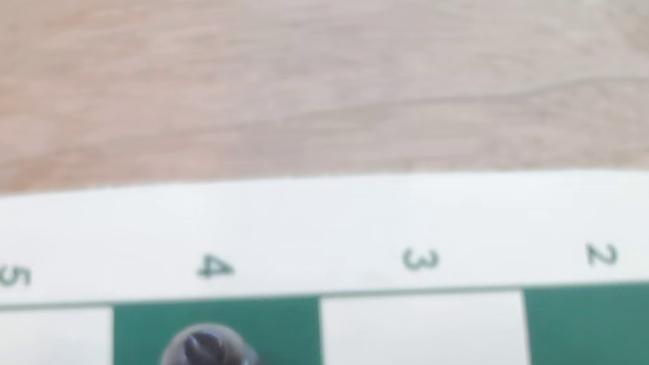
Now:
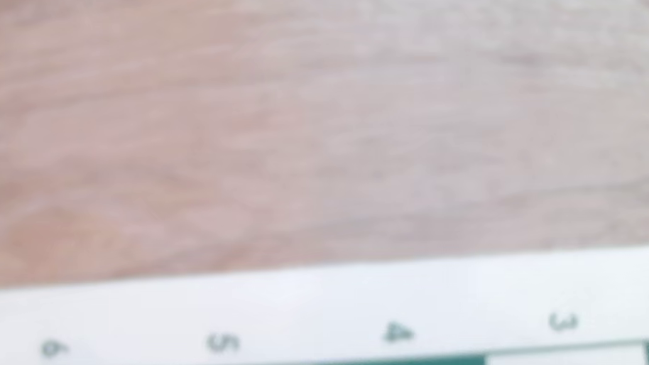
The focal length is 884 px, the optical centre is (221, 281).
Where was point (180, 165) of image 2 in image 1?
out of view
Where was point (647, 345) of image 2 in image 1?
[526, 293]
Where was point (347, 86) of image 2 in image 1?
out of view
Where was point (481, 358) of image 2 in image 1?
[315, 300]
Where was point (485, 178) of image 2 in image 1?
[335, 85]
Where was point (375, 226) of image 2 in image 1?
[198, 140]
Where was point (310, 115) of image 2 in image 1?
[135, 11]
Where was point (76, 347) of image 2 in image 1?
out of view
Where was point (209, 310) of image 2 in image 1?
[2, 237]
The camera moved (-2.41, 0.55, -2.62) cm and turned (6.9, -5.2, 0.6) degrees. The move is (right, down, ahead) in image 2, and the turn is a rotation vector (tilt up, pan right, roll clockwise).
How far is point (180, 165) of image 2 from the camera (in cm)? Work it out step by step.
Same point in image 1: out of view, so can't triangulate
Estimated depth ≈ 21.0 cm
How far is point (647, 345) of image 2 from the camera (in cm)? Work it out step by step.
Same point in image 1: (526, 293)
Lens distortion: too large to triangulate
Estimated depth ≈ 17.3 cm
